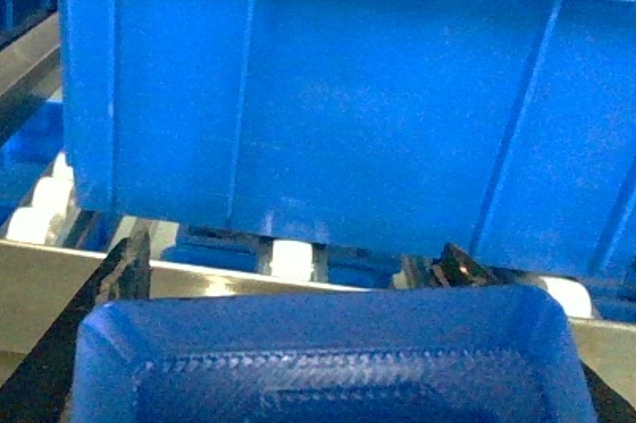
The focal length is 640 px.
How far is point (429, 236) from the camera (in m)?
0.342
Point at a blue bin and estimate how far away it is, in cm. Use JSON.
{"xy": [319, 403], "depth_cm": 6.1}
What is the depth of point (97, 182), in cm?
35.2
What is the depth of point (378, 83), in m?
0.305
